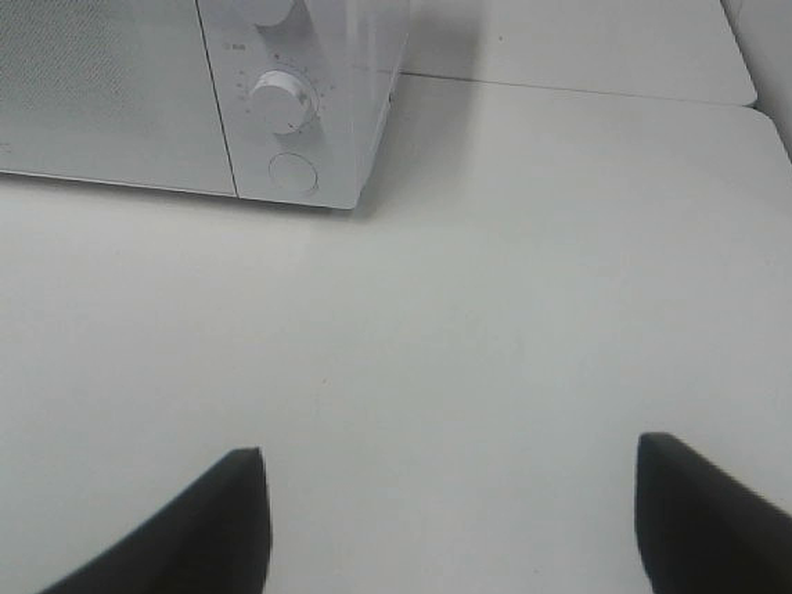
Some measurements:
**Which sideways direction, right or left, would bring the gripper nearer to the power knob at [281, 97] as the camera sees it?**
Left.

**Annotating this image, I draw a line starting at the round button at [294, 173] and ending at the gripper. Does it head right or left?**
Right.

